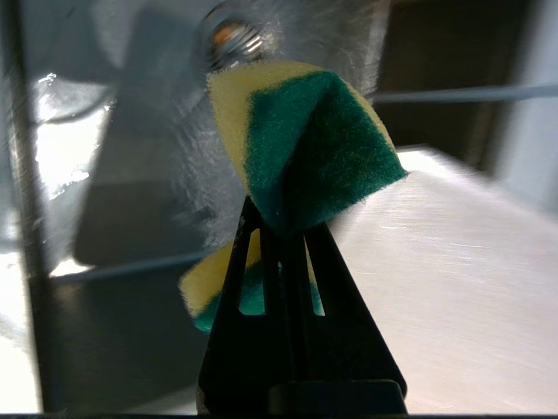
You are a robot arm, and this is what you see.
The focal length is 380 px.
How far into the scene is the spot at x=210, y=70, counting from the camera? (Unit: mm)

469 millimeters

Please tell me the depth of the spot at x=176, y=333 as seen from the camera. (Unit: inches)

14.4 inches

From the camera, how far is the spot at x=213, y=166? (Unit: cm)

49.9 centimeters

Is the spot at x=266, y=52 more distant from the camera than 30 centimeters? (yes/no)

yes

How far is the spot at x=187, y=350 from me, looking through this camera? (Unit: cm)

34.7 centimeters

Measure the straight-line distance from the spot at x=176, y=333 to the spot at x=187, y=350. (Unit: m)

0.027 meters

